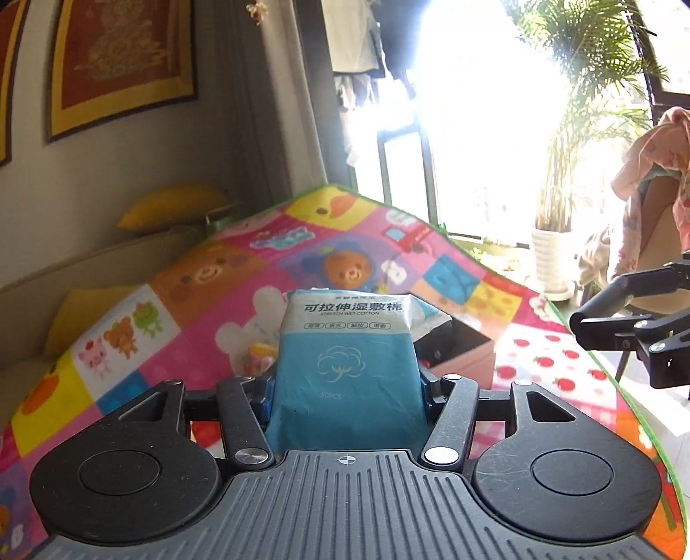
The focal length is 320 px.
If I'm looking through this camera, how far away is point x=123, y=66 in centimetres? 86.9
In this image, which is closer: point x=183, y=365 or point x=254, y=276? point x=183, y=365
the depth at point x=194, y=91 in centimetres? 105.9
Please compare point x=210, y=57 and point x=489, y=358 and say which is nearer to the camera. point x=489, y=358
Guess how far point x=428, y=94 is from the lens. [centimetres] 234.9
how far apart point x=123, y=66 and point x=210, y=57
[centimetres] 39.4
